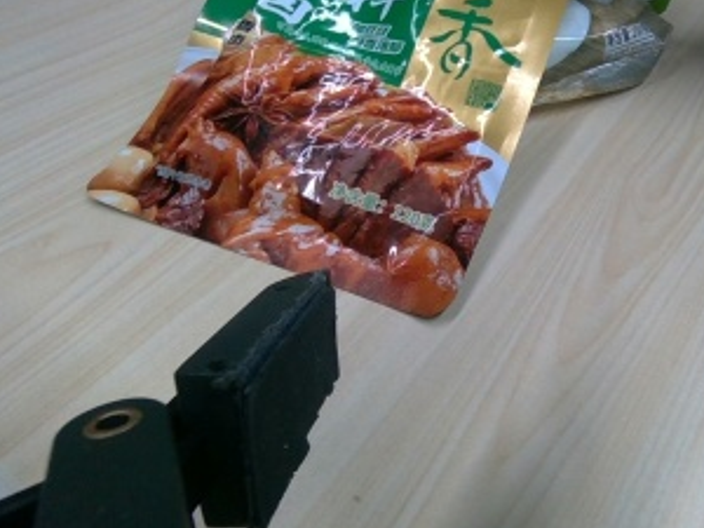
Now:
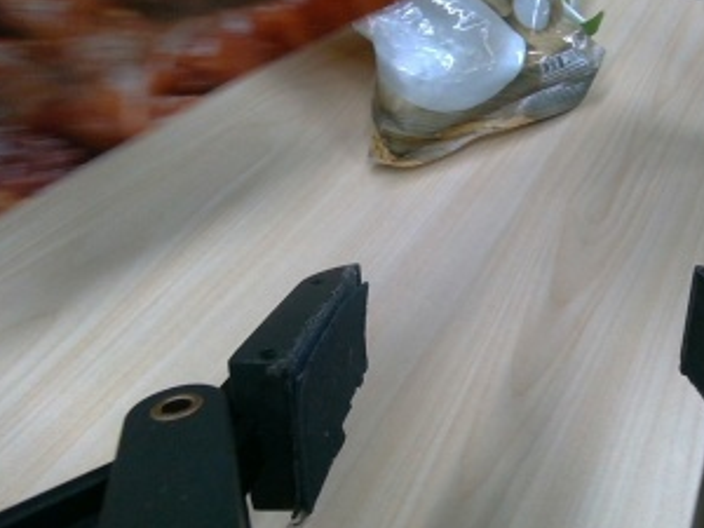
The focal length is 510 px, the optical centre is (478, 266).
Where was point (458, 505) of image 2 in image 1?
[493, 468]
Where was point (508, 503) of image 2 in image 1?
[546, 471]
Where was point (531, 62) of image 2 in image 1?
[595, 33]
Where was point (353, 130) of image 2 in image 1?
hidden
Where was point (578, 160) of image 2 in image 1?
[638, 137]
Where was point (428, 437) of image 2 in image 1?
[465, 396]
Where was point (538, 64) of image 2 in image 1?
[602, 36]
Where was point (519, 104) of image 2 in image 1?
[581, 76]
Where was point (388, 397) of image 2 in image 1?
[426, 353]
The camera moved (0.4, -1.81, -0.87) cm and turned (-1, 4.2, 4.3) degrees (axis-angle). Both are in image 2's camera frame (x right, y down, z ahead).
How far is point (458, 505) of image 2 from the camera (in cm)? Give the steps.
Match in image 1: (493, 468)
Lens distortion: small
Without the rotation = (493, 468) rotated by (1, -4.2, -4.3) degrees = (470, 457)
Shift in y = 457 - 505 = -48 px
Pixels from centre = 457 - 266 = 191 px
Depth = (focal length * move down - pixels from centre * move ahead) / shift = (510 * (-1.81) - 191 * (-0.87)) / (-48) = (-923.1 - (-166.17)) / (-48) = -756.93 / (-48) = 15.8 cm
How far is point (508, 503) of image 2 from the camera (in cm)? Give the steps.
Match in image 1: (546, 471)
Lens distortion: small
Without the rotation = (546, 471) rotated by (1, -4.2, -4.3) degrees = (523, 455)
Shift in y = 455 - 503 = -48 px
Pixels from centre = 455 - 266 = 189 px
Depth = (focal length * move down - pixels from centre * move ahead) / shift = (510 * (-1.81) - 189 * (-0.87)) / (-48) = (-923.1 - (-164.43)) / (-48) = -758.67 / (-48) = 15.8 cm
